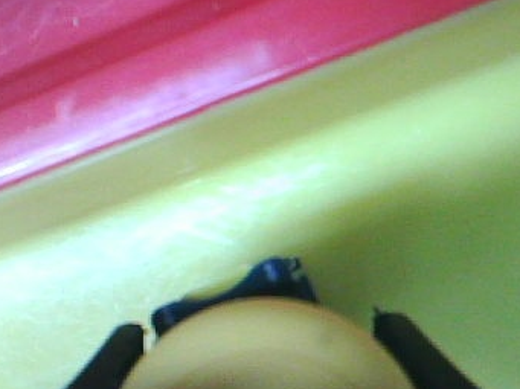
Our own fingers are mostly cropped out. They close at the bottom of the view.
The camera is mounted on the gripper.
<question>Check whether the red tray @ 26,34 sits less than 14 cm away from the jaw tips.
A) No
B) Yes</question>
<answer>B</answer>
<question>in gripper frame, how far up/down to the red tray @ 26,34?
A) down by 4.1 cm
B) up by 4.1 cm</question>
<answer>B</answer>
